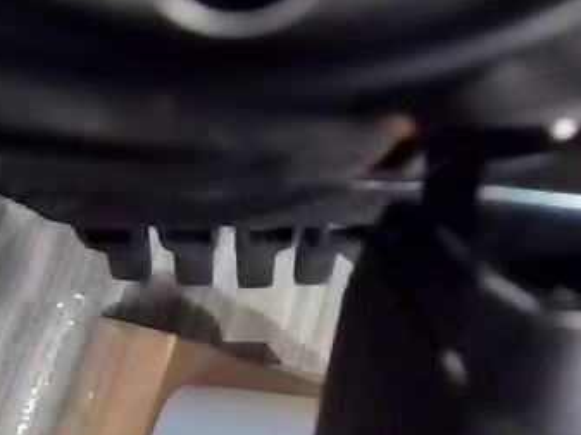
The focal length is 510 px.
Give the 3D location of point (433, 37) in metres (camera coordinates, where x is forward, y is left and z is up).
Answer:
(0.048, -0.012, 0.014)

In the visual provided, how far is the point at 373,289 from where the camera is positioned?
5.8 centimetres

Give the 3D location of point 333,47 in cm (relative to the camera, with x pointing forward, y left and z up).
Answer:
(4.8, -0.3, 1.4)

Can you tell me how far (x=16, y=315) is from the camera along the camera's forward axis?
63.0cm

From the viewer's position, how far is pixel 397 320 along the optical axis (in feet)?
0.173

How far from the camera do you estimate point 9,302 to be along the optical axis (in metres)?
0.625

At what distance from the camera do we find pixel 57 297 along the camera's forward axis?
67.5 centimetres

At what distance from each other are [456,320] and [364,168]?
0.78 inches

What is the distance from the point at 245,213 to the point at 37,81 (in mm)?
41

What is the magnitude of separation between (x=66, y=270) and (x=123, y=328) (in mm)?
128

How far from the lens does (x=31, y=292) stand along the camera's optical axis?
2.124 feet

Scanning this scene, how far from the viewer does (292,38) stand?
48mm

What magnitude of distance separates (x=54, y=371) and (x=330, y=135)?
729 millimetres

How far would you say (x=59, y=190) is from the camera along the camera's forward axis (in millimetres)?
67

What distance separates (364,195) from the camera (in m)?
0.067

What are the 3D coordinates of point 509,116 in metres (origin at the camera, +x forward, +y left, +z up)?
(0.054, -0.021, 0.009)

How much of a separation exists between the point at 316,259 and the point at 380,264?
0.075 m

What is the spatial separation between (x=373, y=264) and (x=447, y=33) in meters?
0.024
